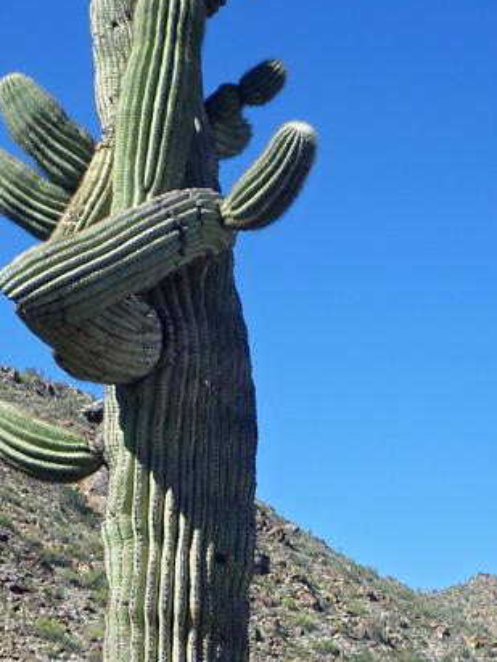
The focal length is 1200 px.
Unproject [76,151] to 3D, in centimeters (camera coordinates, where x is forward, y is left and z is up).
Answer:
(577, 82, 84)

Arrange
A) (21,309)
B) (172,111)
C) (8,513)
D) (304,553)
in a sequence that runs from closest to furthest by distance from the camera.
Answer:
(21,309), (172,111), (8,513), (304,553)

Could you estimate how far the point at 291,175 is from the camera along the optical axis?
17.3ft

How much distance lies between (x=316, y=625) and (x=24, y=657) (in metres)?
10.0

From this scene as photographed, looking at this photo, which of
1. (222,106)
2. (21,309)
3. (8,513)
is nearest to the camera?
(21,309)

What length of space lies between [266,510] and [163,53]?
120 ft

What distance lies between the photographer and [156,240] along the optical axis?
472 cm

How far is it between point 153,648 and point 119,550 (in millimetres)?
444

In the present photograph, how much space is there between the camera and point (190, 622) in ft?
15.1

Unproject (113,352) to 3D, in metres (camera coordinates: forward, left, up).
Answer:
(4.66, 0.52, -0.08)

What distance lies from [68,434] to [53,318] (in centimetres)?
116

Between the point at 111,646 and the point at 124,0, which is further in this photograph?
the point at 124,0

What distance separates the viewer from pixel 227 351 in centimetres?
523

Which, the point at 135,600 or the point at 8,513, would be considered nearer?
the point at 135,600

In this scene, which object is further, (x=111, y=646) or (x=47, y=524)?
(x=47, y=524)

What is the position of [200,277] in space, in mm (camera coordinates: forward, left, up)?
(5225, 210, 228)

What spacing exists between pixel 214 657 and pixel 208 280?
1.64 meters

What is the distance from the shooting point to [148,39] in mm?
5308

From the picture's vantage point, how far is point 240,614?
482cm

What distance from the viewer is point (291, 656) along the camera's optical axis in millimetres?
29818

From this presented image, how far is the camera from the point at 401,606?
38259 millimetres

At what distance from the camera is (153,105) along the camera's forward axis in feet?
17.1

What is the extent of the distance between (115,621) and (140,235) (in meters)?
1.53
